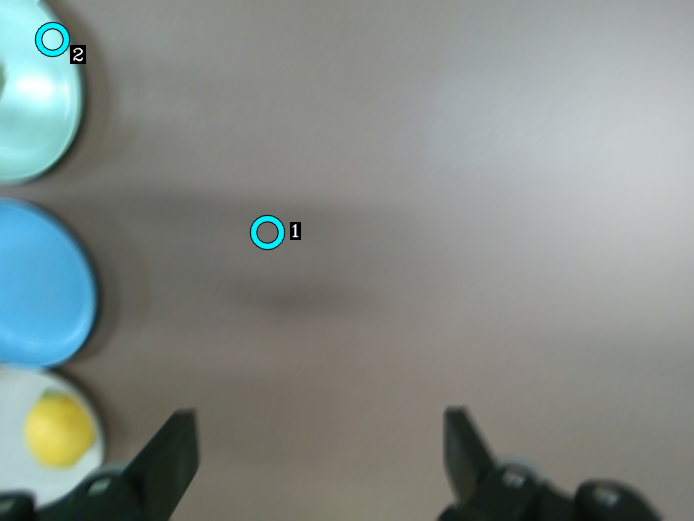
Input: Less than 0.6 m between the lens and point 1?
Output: Yes
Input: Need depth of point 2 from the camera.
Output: 0.415 m
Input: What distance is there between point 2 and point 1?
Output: 0.285 m
